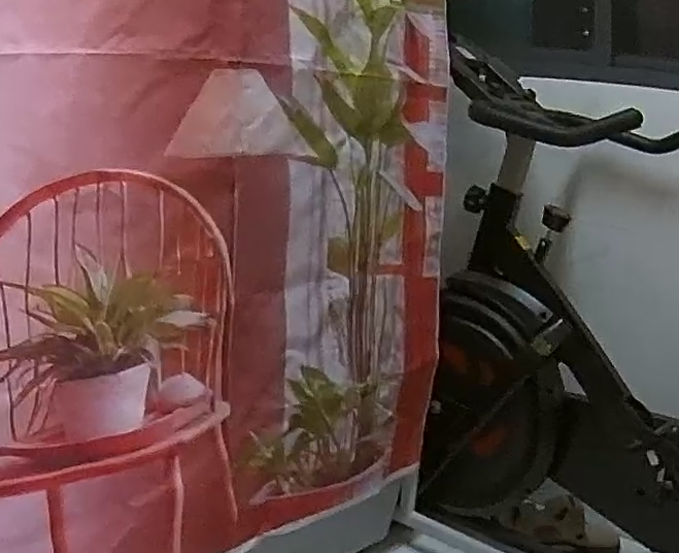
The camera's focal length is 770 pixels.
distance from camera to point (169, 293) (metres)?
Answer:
about 1.001 m
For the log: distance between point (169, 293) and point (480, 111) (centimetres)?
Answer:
about 61.7 cm
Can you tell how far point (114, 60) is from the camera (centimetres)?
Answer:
about 88.2 cm
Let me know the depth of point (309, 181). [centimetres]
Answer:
about 117.4 cm
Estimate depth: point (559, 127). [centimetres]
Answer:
about 116.9 cm
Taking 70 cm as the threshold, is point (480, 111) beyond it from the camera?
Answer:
yes
